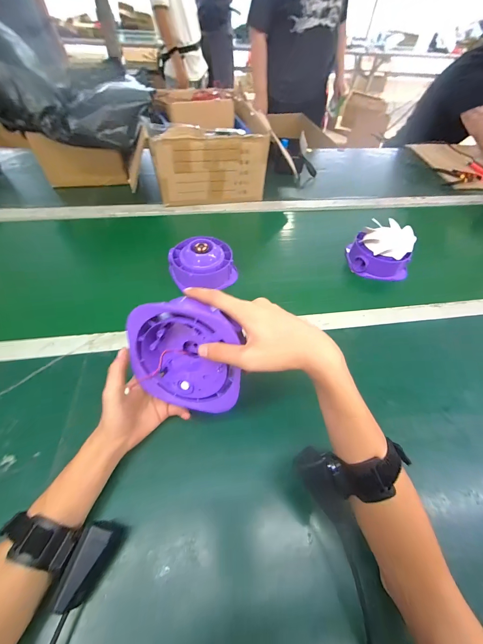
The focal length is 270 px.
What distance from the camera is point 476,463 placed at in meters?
0.38

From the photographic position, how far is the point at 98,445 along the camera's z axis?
1.037 feet

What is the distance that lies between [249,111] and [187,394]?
0.81 metres

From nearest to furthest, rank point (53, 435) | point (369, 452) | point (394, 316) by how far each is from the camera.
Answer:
point (369, 452) < point (53, 435) < point (394, 316)

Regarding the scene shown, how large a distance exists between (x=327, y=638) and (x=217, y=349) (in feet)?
1.03

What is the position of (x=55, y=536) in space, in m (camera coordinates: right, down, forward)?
(-0.190, 0.220, 0.273)

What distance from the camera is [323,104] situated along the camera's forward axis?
4.786 feet

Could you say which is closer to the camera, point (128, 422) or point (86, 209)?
point (128, 422)

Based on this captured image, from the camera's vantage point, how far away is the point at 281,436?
0.38m

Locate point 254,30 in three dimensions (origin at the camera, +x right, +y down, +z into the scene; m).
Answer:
(0.059, -1.306, 1.197)

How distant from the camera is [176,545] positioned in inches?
12.21

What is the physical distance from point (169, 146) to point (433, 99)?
4.186 feet

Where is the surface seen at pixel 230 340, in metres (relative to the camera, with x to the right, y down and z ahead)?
(-0.012, 0.019, 0.281)

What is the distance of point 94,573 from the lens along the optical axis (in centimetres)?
27.6

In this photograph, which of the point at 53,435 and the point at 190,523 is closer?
the point at 190,523

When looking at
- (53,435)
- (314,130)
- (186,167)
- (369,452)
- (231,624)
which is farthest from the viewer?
(314,130)

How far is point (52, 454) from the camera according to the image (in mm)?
366

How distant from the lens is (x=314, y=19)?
114.0cm

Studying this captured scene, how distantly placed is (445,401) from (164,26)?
2307mm

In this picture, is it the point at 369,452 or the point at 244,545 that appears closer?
the point at 369,452

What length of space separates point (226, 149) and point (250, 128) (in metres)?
0.19

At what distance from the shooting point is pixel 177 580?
0.29m

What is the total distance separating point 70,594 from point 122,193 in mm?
960
